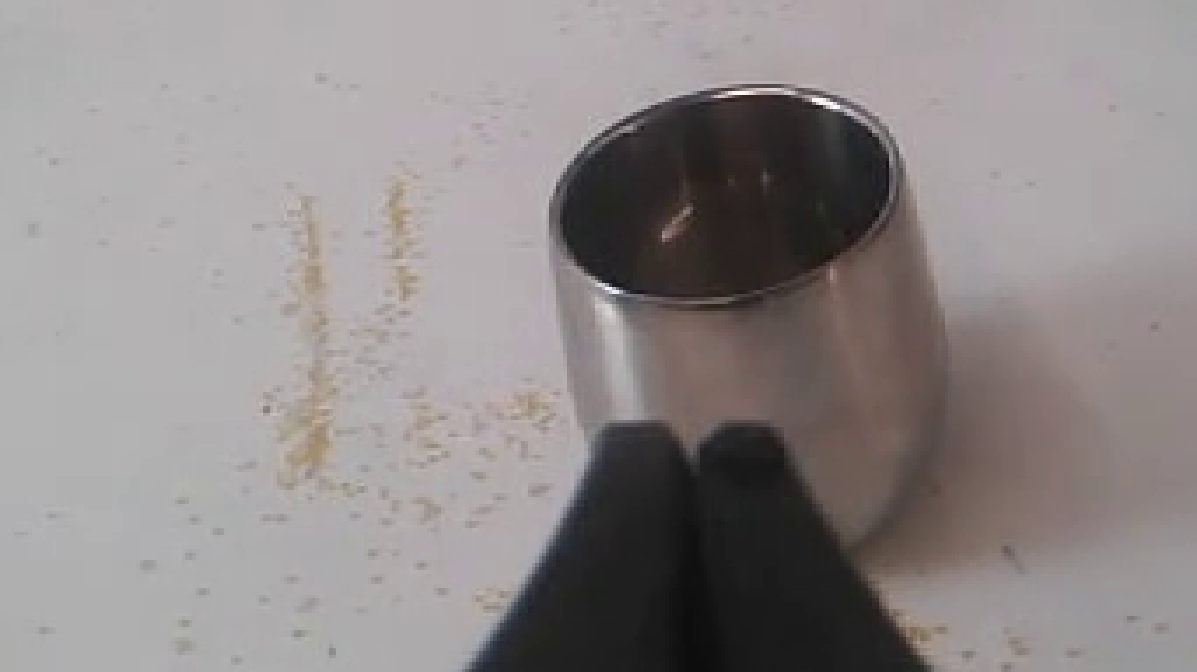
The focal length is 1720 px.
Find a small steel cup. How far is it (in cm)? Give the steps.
Location: (736, 246)
Edges: (564, 348), (935, 295)
Size in the image = √((935 - 564)² + (348 - 295)²) = 375 px
Real size ≈ 7.1 cm
Depth = focal length × real size / size in the image = 1720 × 7.1 / 375 = 32.6 cm
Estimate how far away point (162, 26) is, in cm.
58.2
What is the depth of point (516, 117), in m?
0.487
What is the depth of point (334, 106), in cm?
51.2
